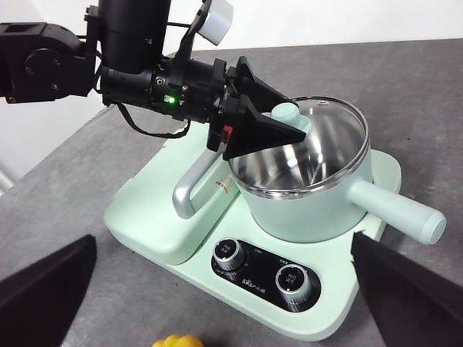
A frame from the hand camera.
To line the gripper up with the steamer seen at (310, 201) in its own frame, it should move 8.5 cm to the right and 8.7 cm down.
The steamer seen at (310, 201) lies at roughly 33.9 cm from the camera.
